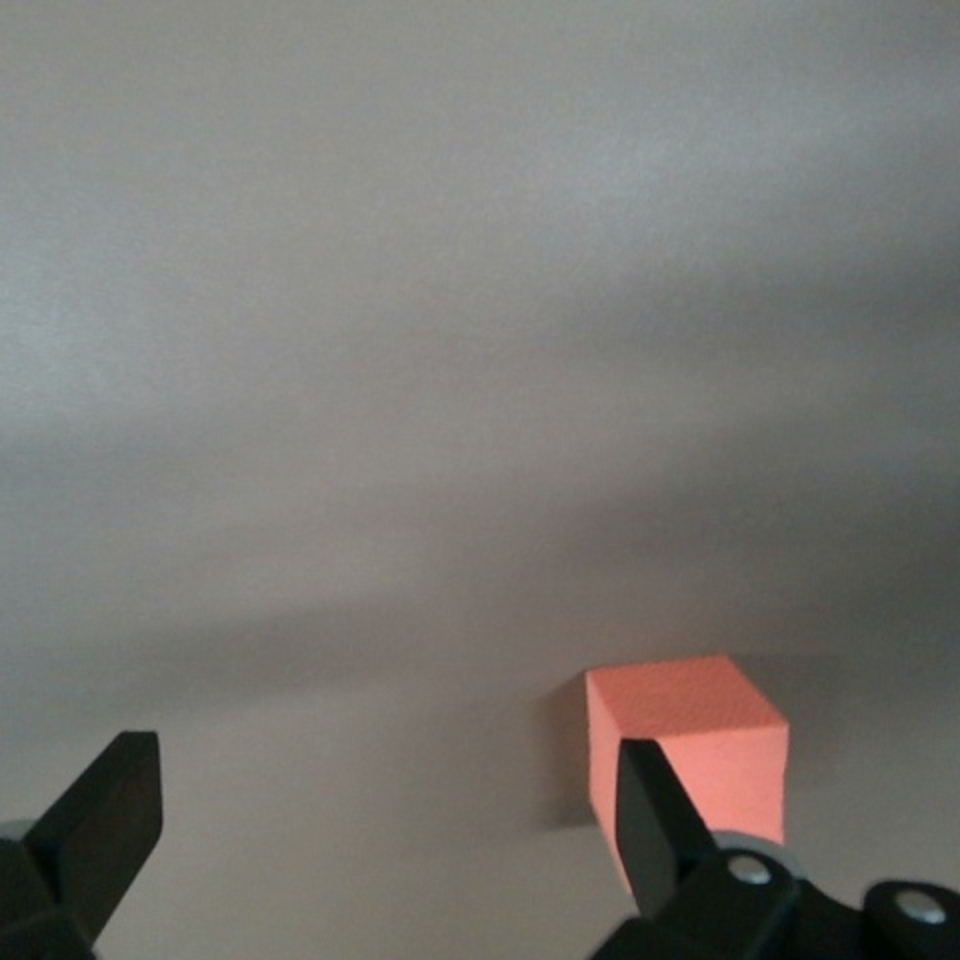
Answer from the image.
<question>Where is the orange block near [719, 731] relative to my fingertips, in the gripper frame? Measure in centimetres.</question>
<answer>10.9 cm right, 3.3 cm down and 10.6 cm forward.</answer>
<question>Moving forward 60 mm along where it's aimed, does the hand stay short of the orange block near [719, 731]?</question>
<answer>Yes.</answer>
